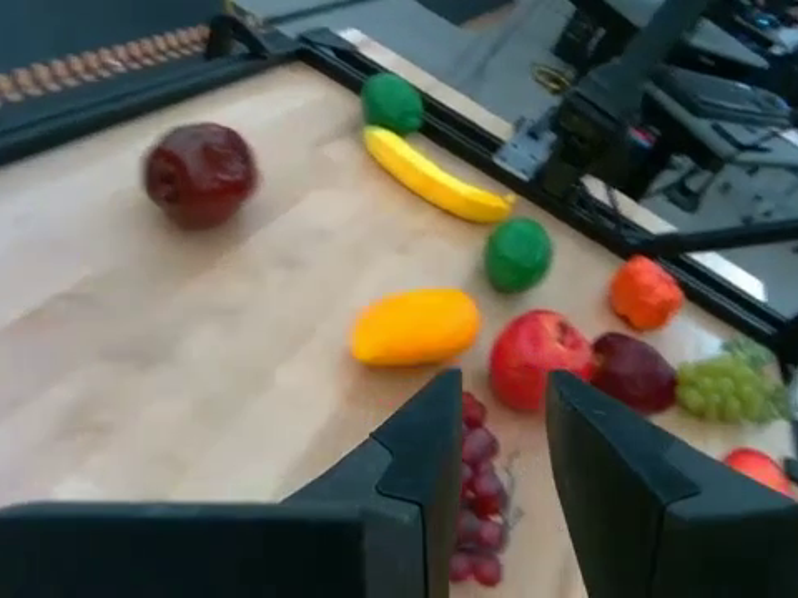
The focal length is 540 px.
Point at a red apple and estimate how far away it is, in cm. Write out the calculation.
Location: (539, 346)
Edges: (492, 385), (577, 333)
Span in pixels = √((577 - 492)² + (385 - 333)²) = 100 px
Physical span ≈ 7.7 cm
Depth = focal length · physical span / span in pixels = 540 · 7.7 / 100 = 41.6 cm
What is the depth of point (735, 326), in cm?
68.4
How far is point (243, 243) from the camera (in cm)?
43.5
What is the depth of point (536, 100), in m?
3.260
